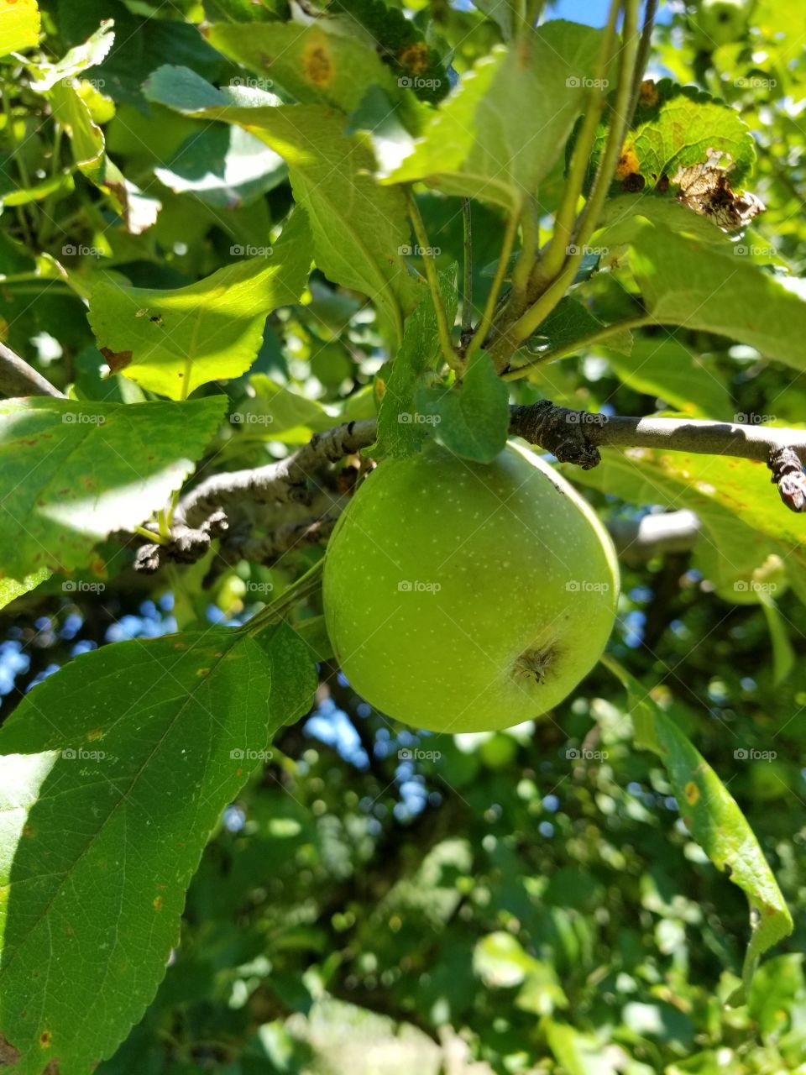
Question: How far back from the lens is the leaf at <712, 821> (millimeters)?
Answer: 296 mm

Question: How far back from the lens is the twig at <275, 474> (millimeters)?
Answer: 325 mm

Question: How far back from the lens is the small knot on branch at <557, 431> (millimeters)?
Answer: 245 mm

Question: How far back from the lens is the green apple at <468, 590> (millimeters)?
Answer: 247 mm

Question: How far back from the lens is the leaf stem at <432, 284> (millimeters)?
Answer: 241 mm

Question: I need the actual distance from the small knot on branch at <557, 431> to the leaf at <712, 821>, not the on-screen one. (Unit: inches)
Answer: 4.5 in

